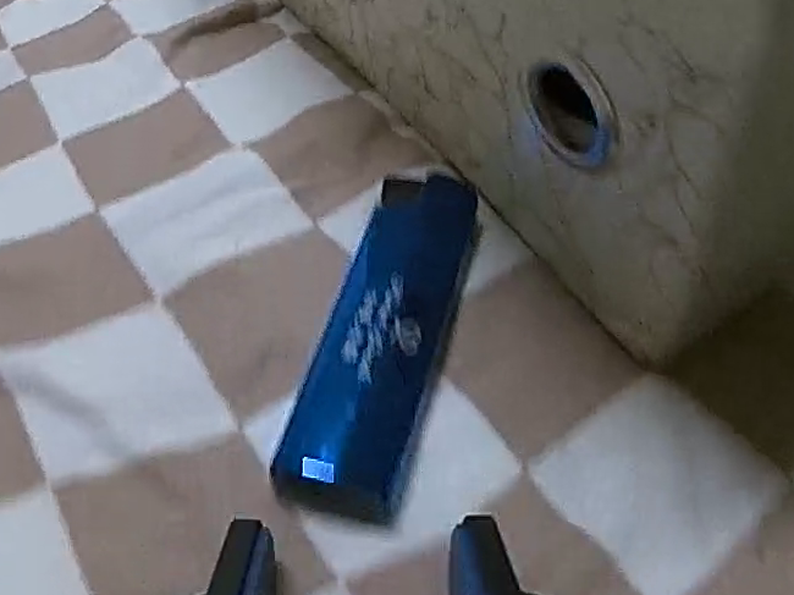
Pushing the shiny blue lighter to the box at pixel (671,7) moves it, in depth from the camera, closer
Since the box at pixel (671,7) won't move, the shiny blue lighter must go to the right in the image to meet it.
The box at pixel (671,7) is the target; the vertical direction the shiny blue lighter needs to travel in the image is up.
